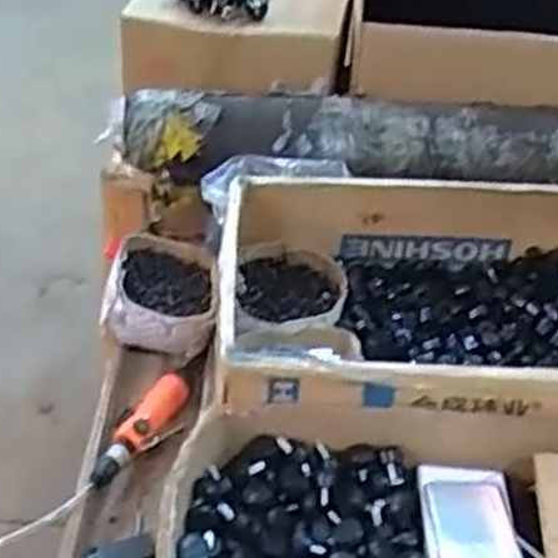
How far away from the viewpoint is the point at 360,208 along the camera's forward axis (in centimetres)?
113.4

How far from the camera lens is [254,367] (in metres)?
0.84

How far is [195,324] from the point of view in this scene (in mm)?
1096

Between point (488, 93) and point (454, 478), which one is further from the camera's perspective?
point (488, 93)

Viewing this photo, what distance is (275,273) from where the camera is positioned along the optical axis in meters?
1.13

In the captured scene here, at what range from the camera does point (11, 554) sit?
1.48 m

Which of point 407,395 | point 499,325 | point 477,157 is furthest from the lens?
point 477,157

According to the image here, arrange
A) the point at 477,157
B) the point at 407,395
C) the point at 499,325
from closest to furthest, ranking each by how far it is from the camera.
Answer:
the point at 407,395, the point at 499,325, the point at 477,157

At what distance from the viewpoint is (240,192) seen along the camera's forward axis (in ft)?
3.48

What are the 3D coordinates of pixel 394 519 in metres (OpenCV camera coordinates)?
(0.108, 0.227, 0.839)

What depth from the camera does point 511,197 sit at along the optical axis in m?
1.14

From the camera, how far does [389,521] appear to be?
83.9cm

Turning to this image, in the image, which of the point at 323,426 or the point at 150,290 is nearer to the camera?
the point at 323,426

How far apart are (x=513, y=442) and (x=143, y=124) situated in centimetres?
66.5

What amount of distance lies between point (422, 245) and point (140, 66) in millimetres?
498

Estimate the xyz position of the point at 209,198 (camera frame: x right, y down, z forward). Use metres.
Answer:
(-0.094, -0.109, 1.171)

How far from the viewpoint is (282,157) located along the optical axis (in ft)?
3.96

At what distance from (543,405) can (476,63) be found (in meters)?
0.62

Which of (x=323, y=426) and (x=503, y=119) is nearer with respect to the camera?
(x=323, y=426)

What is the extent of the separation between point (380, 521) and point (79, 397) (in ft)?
3.87

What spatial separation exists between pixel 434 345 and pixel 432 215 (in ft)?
0.59

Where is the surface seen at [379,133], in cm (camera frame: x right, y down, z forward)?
(14.0, -20.5, 123.0)

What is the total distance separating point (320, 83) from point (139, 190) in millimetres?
372
